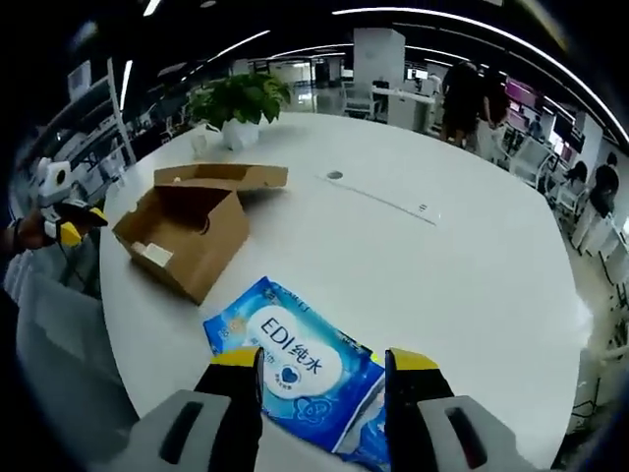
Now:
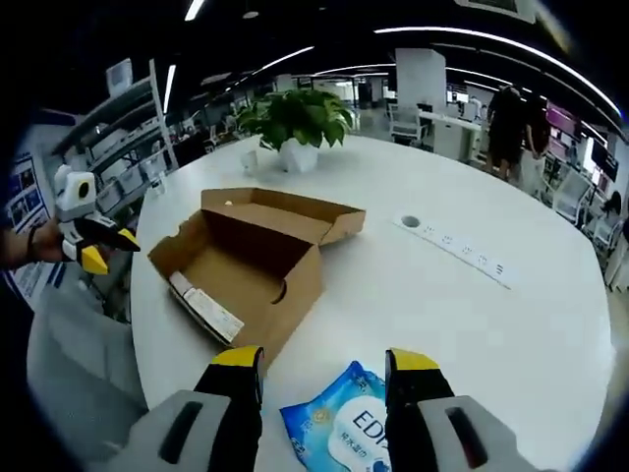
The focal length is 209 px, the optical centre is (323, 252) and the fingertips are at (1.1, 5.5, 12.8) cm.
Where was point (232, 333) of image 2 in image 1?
[166, 260]
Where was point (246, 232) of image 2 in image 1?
[188, 196]
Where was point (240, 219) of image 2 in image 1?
[182, 186]
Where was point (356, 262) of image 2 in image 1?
[280, 210]
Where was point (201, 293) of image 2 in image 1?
[152, 245]
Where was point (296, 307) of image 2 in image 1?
[224, 244]
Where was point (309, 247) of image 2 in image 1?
[228, 193]
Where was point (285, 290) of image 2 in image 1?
[209, 224]
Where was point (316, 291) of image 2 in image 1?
[242, 233]
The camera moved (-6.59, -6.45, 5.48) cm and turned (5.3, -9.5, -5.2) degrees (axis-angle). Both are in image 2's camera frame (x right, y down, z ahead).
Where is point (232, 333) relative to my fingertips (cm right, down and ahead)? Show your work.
In image 1: (166, 260)
Lens distortion: too large to triangulate
Depth by eye ≈ 19.6 cm
Right of the camera ≈ -9.8 cm
Down from the camera ≈ 8.7 cm
Offset = (right, down, depth) - fingertips = (-9.8, 8.7, 19.6) - (1.1, 5.5, 12.8) = (-10.9, 3.2, 6.8) cm
If I closed now, would that point be between the fingertips? no
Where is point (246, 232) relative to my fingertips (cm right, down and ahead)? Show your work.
In image 1: (188, 196)
Lens distortion: too large to triangulate
Depth by eye ≈ 32.5 cm
Right of the camera ≈ -12.8 cm
Down from the camera ≈ -3.4 cm
Offset = (right, down, depth) - fingertips = (-12.8, -3.4, 32.5) - (1.1, 5.5, 12.8) = (-13.9, -8.9, 19.7) cm
If I closed now, would that point be between the fingertips? no
